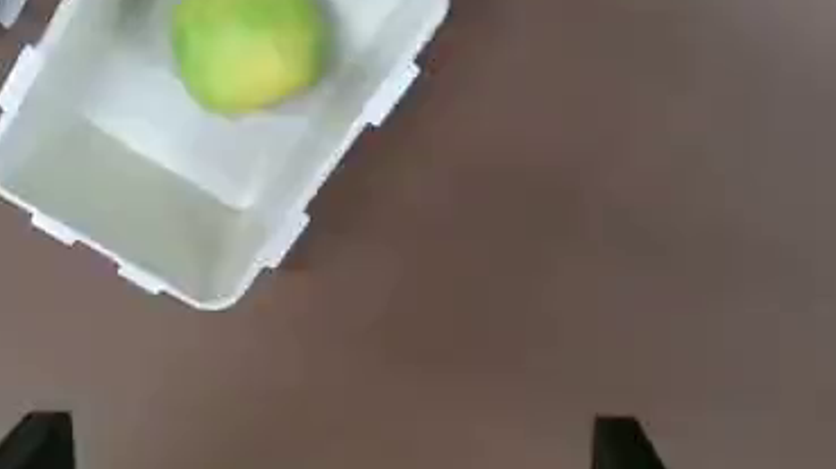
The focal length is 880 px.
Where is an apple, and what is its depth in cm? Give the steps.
Pixel: (250, 37)
Opposite edges: (179, 67), (324, 9)
Apparent span = sqrt((324 - 179)**2 + (67 - 9)**2) = 156 px
Actual span ~ 8.4 cm
Distance = focal length * actual span / apparent span = 880 * 8.4 / 156 = 47.4 cm
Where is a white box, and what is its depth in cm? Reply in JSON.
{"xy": [141, 200], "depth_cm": 50.7}
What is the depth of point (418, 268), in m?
0.572
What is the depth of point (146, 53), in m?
0.520
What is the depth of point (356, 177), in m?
0.549
